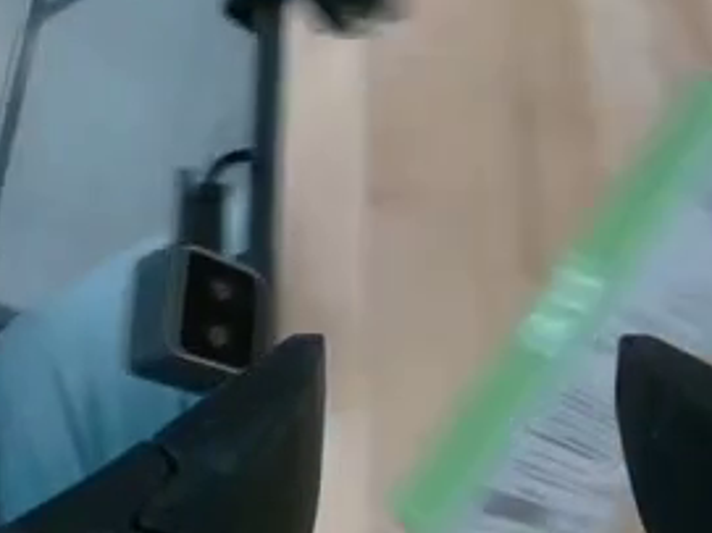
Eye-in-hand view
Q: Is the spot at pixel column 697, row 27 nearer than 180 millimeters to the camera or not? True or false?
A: false
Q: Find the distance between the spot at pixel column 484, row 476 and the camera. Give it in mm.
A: 177 millimeters
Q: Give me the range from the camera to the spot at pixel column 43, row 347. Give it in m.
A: 0.751 meters
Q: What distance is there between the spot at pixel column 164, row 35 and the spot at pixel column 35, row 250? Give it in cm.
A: 59.8 centimeters
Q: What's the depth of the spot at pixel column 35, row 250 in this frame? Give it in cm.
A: 204.0 centimeters
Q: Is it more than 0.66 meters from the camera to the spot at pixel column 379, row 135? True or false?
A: false
